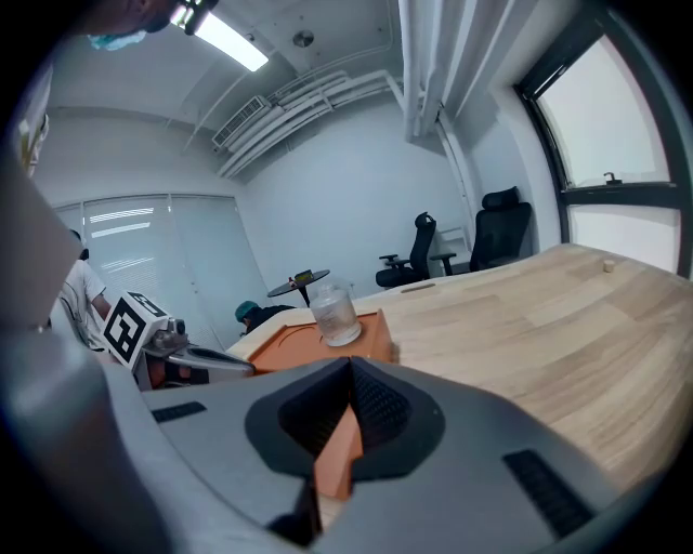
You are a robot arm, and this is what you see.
[INFO] box pixel: (287,346)
[INFO] pixel of the jar: (336,314)
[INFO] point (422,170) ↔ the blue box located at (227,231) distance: not found
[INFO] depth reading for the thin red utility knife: not in view
